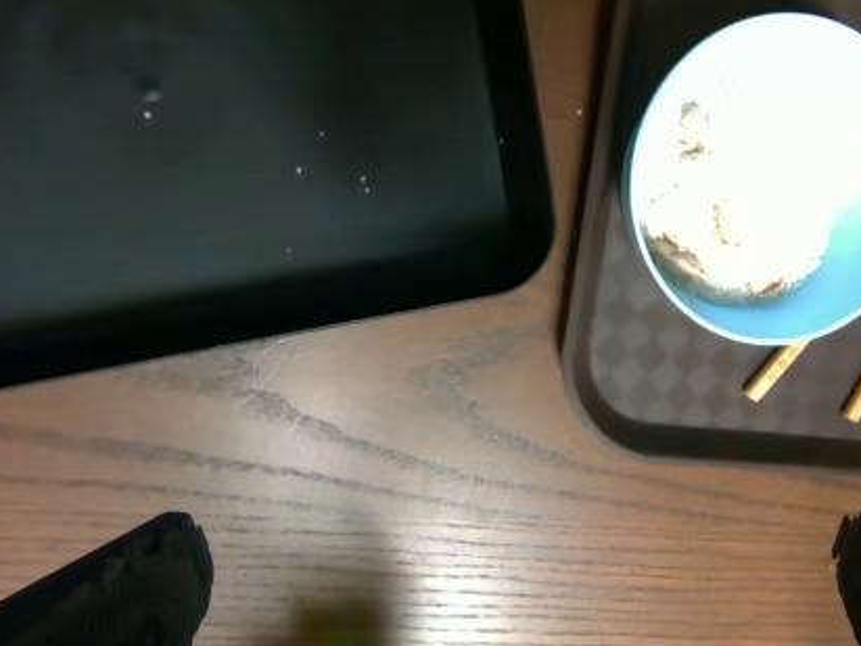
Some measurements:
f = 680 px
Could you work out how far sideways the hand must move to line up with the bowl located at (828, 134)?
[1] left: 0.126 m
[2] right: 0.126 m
2
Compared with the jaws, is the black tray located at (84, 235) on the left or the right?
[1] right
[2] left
2
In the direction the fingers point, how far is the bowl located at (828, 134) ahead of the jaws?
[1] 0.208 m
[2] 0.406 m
1
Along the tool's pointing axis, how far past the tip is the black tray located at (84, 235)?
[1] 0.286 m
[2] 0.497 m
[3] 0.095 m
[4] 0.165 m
4
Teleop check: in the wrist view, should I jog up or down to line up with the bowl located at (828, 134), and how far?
up: 0.014 m
